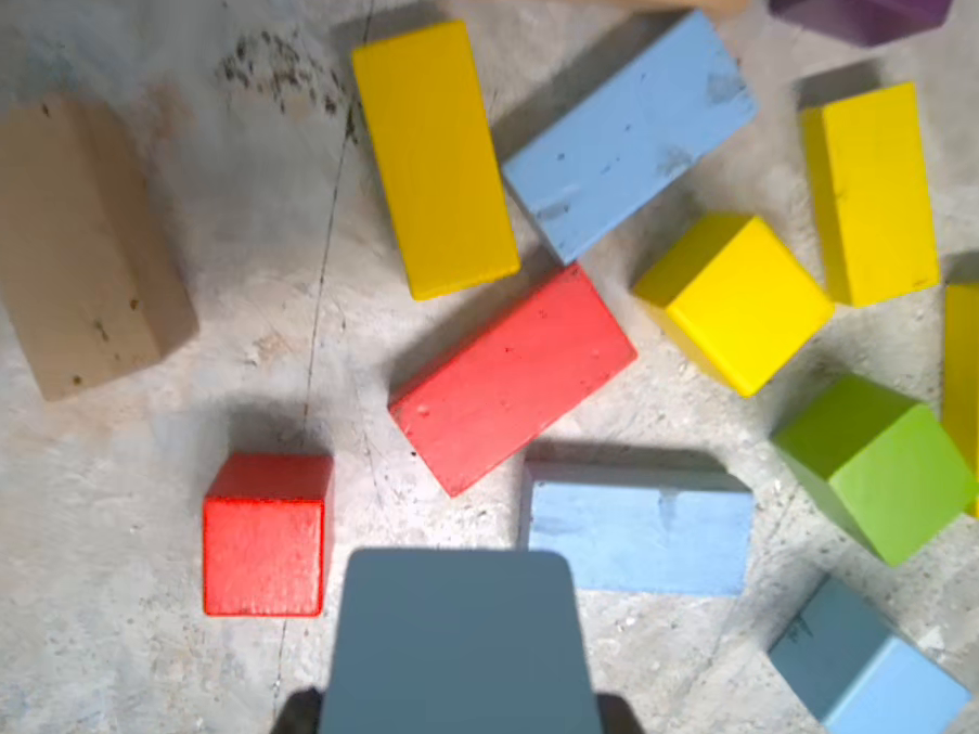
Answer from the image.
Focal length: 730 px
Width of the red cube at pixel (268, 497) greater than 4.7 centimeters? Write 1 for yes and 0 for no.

0

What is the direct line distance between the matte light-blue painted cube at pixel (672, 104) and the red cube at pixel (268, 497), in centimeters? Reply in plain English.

The 3D distance between the matte light-blue painted cube at pixel (672, 104) and the red cube at pixel (268, 497) comes to 13.2 centimeters.

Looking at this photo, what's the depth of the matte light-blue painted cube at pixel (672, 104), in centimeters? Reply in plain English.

In camera coordinates, the matte light-blue painted cube at pixel (672, 104) has a depth of 17.9 centimeters.

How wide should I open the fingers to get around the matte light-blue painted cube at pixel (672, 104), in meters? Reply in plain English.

The real width of the matte light-blue painted cube at pixel (672, 104) is roughly 0.029 meters.

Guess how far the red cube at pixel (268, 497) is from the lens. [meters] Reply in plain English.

The z-distance from the camera to the red cube at pixel (268, 497) is 0.175 meters.

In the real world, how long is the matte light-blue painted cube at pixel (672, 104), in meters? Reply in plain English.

From one end to the other, the matte light-blue painted cube at pixel (672, 104) is roughly 0.061 meters.

